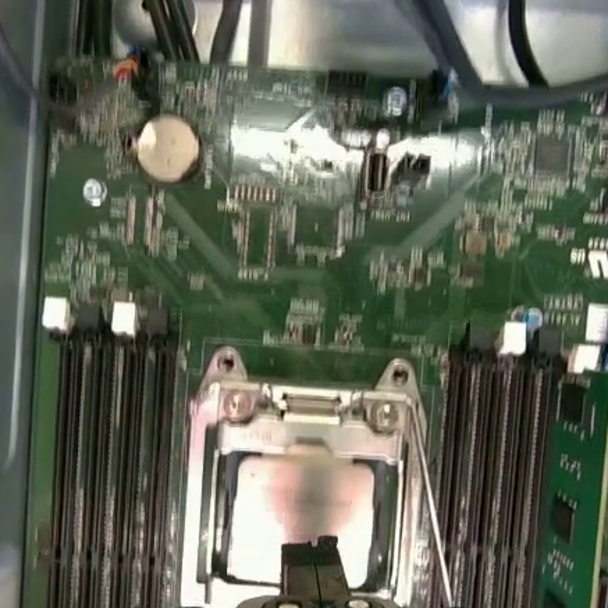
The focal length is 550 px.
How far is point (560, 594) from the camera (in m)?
0.161
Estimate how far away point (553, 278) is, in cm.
17.8
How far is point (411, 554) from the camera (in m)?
0.178
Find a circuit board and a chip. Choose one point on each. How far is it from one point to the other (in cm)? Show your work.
Circuit board: at (315, 258), depth ≈ 17.8 cm
Chip: at (553, 149), depth ≈ 17.7 cm
Offset across the image ≈ 8.4 cm
Depth offset = 17.8 - 17.7 = 0.1 cm
Distance = sqrt(offset across the image^2 + depth offset^2) = sqrt(8.4^2 + 0.1^2) = 8.4 cm
